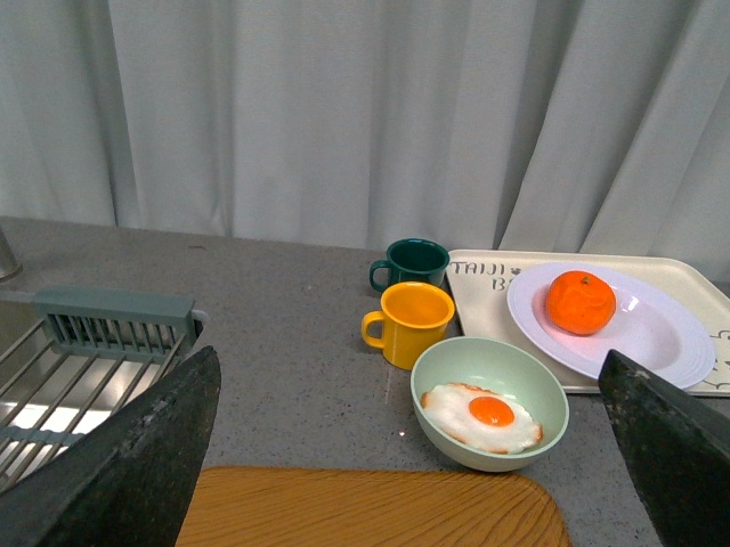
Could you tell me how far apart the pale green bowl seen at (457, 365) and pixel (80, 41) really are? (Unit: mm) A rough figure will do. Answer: 612
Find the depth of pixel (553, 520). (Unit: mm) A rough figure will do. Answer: 340
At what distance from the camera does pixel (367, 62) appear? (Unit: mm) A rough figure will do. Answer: 549
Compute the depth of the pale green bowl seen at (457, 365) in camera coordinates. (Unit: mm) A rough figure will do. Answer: 448
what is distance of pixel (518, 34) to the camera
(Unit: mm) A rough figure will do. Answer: 517
